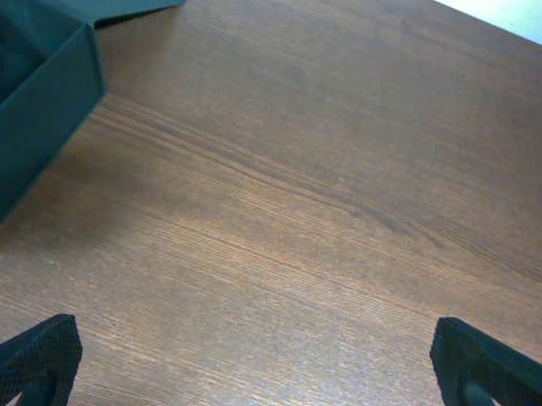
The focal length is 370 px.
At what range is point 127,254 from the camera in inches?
11.57

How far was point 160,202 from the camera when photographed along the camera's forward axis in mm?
321

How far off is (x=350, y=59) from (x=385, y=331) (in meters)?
0.328

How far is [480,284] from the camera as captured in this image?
0.372 metres

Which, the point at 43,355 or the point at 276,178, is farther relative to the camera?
the point at 276,178

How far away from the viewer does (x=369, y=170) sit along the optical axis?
1.304 feet

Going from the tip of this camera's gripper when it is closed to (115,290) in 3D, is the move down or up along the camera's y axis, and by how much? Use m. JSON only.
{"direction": "down", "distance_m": 0.034}

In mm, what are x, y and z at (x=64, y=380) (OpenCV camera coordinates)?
(-50, 43, 87)

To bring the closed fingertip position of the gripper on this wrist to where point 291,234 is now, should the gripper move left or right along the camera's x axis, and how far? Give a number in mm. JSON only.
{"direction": "right", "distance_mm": 23}

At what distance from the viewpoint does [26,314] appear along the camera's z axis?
0.257 meters

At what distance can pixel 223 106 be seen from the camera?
0.384m

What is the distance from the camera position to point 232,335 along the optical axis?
289 mm

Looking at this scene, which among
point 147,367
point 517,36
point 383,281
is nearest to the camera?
point 147,367

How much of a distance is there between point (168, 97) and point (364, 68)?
251 millimetres

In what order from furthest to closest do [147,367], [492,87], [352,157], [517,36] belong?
[517,36] > [492,87] > [352,157] > [147,367]

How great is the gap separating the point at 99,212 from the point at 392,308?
0.271 metres

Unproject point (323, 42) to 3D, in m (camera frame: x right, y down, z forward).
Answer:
(0.067, -0.206, 0.469)

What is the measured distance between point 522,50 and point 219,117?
0.511m

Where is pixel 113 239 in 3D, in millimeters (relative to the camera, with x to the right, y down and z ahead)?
(-130, 30, 296)

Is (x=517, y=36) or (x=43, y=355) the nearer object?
(x=43, y=355)

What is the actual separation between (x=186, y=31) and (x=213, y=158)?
0.173 meters

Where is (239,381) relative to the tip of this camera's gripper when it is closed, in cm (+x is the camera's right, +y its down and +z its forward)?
(-1.9, 10.1, 18.2)

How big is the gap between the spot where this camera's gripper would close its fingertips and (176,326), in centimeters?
20.8

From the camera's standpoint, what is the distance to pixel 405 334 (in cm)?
32.9

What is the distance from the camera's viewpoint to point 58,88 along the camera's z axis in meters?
0.278

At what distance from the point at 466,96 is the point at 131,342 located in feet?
1.625

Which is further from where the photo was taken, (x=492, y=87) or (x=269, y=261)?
(x=492, y=87)
